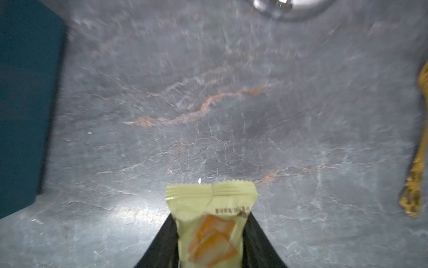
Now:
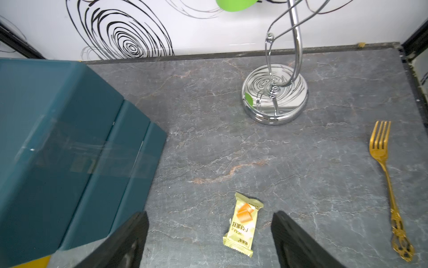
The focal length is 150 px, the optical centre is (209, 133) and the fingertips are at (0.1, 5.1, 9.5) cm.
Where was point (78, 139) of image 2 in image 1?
out of view
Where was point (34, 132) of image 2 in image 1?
out of view
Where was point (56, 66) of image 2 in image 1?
out of view
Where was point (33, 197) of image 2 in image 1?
out of view
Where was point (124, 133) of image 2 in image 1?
out of view
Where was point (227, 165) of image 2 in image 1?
[196, 94]
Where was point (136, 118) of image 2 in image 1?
out of view
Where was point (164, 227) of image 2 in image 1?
[90, 195]
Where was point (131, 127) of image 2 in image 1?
out of view
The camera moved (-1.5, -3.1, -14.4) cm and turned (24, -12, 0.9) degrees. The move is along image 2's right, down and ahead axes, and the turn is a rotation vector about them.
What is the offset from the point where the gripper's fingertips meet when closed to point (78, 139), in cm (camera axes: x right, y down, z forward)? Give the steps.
Same point in image 1: out of view, so can't triangulate
Estimated depth ≈ 17.9 cm
Right of the camera = (x - centre x) · depth / focal length = (78 - 209) · 17.9 / 150 = -15.6 cm
Down from the camera = (y - centre y) · depth / focal length = (139 - 133) · 17.9 / 150 = 0.7 cm
Offset = (right, down, depth) - fingertips = (-15.6, 0.7, 17.9) - (0.1, 5.1, 9.5) = (-15.7, -4.4, 8.4) cm
If I closed now, would that point be between the fingertips? no
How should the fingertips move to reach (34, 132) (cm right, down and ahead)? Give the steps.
Same point in image 1: out of view, so can't triangulate
Estimated depth ≈ 15.2 cm
Right of the camera = (x - centre x) · depth / focal length = (34 - 209) · 15.2 / 150 = -17.7 cm
Down from the camera = (y - centre y) · depth / focal length = (132 - 133) · 15.2 / 150 = -0.1 cm
Offset = (right, down, depth) - fingertips = (-17.7, -0.1, 15.2) - (0.1, 5.1, 9.5) = (-17.8, -5.2, 5.7) cm
If I closed now, would that point be between the fingertips? no
